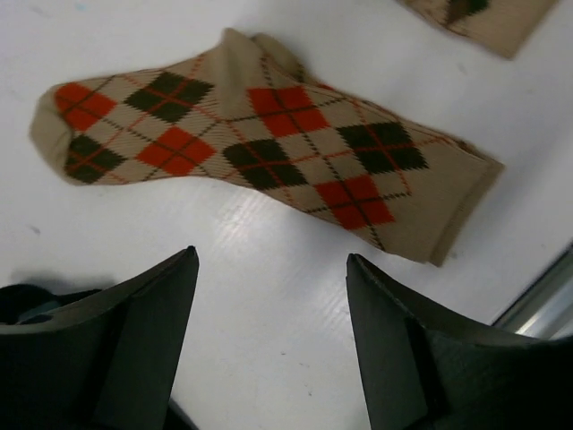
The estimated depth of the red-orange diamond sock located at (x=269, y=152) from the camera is 22.5 cm.
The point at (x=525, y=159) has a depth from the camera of 20.6 cm.
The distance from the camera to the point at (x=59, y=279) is 29.0 cm.
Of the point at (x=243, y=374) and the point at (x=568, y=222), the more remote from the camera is the point at (x=243, y=374).
